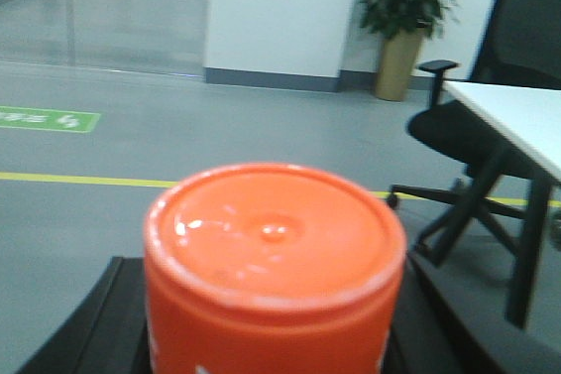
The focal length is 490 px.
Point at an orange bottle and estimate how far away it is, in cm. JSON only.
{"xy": [276, 278], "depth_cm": 7.6}
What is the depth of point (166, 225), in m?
0.084
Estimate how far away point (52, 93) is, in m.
3.050
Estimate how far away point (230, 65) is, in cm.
356.3
